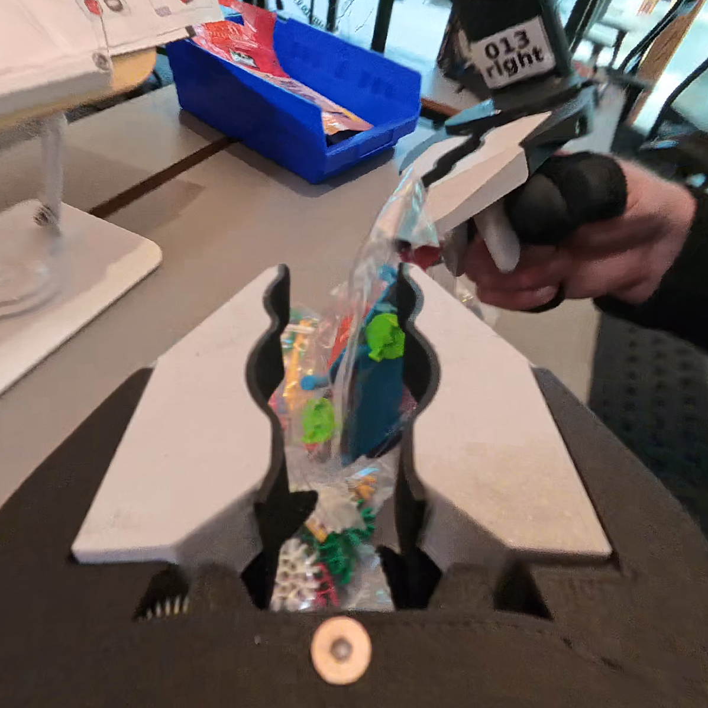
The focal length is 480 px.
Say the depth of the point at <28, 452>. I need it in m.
Close to 0.32 metres.
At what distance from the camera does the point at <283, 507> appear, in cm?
Estimated at 29 centimetres.
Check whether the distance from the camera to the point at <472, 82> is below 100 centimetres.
no
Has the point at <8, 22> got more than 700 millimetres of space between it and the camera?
no
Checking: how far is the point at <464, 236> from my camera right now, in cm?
I'd say 24 centimetres.
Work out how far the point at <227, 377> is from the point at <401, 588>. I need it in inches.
That's roughly 10 inches.
